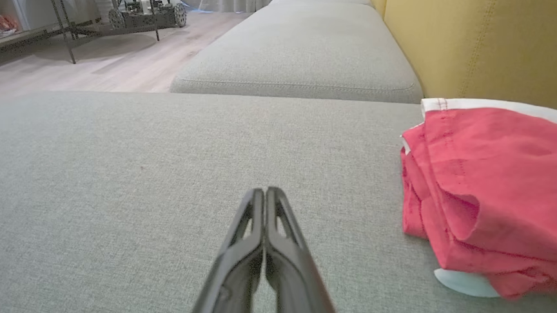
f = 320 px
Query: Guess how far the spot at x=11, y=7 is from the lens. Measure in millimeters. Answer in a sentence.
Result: The depth of the spot at x=11, y=7 is 1870mm.
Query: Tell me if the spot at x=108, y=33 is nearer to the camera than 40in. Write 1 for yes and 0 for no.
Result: 0
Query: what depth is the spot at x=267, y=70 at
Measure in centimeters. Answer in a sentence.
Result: Looking through the camera, the spot at x=267, y=70 is about 66.8cm away.
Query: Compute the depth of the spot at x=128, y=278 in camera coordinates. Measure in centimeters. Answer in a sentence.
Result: Seen from the camera, the spot at x=128, y=278 lies at a depth of 21.5cm.
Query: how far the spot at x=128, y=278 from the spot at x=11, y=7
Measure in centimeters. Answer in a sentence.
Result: The real-world distance between the spot at x=128, y=278 and the spot at x=11, y=7 is approximately 254.2cm.
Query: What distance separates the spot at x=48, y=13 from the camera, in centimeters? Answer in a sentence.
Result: The distance between the lens and the spot at x=48, y=13 is 206.7cm.
